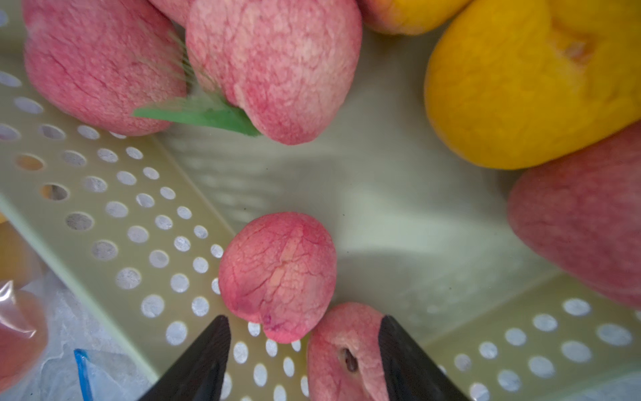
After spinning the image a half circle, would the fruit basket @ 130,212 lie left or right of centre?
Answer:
right
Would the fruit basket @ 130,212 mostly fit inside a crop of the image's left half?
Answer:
yes
